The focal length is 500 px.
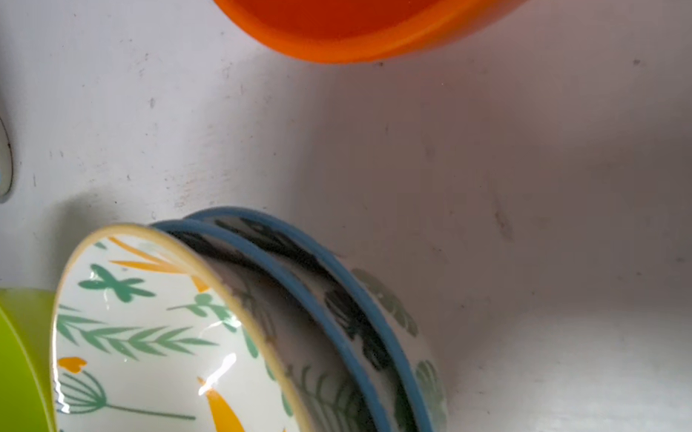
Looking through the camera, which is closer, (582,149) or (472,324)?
(582,149)

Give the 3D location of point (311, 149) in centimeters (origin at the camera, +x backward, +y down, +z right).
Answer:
(-18.1, -2.0, -1.2)

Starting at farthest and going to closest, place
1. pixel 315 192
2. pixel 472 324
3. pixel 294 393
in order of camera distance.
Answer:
pixel 315 192 → pixel 472 324 → pixel 294 393

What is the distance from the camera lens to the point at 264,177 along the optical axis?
0.645 ft

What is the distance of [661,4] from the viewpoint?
11.7cm

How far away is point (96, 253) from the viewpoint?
12.8 cm

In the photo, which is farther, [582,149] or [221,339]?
[221,339]

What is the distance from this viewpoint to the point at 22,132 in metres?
0.317

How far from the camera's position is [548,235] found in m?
0.135

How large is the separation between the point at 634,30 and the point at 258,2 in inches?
3.33

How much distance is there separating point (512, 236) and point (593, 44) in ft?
0.154

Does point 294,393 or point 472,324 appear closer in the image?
point 294,393

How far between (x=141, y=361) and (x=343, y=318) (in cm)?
9.1

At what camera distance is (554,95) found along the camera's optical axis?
131 millimetres

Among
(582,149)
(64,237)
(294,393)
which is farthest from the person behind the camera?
(64,237)

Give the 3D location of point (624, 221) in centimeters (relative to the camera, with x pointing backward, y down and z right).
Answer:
(-12.4, 0.2, 6.8)

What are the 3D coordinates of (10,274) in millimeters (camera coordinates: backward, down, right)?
(-361, 41, -243)

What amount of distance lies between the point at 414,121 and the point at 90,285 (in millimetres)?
103

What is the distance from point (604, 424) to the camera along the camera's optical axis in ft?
0.422

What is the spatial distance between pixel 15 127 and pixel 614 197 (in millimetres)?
336

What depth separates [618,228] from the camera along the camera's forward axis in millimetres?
124

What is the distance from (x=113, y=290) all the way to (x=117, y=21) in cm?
14.7

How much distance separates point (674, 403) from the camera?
0.119m
